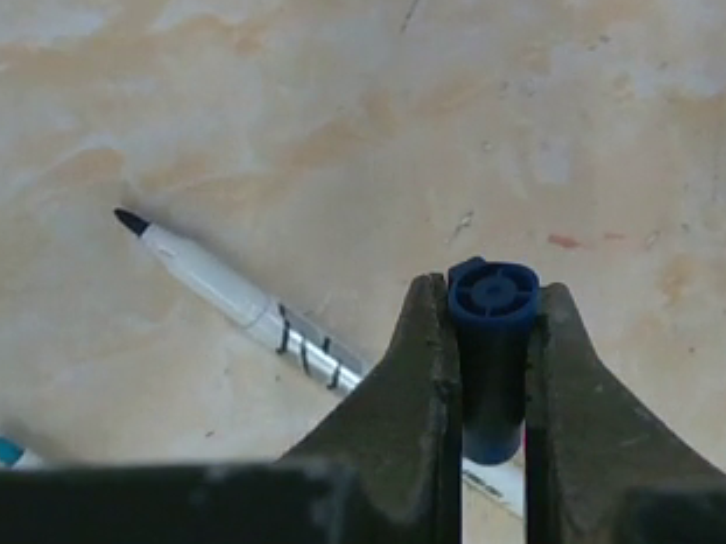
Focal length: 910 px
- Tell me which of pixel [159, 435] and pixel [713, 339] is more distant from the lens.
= pixel [713, 339]
